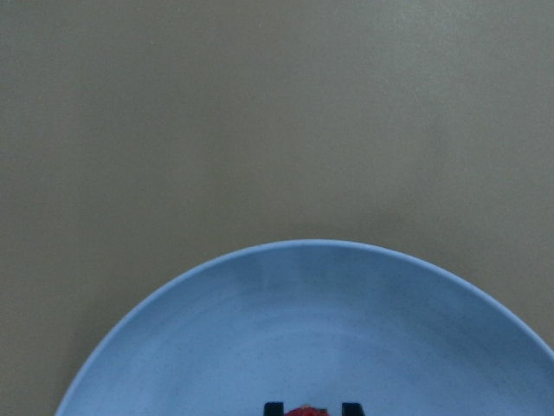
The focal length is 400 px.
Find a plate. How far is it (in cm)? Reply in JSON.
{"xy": [320, 322], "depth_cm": 18.2}
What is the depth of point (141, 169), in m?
0.210
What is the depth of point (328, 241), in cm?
16.4
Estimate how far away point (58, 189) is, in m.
0.213
